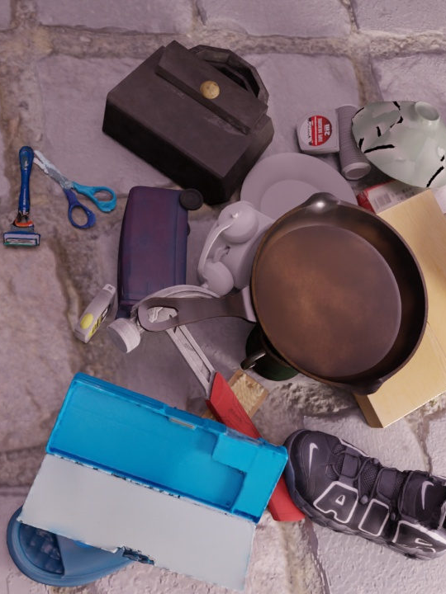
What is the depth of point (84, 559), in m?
0.79
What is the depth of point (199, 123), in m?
0.97
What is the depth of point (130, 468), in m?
0.77
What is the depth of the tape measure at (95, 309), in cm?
89.2
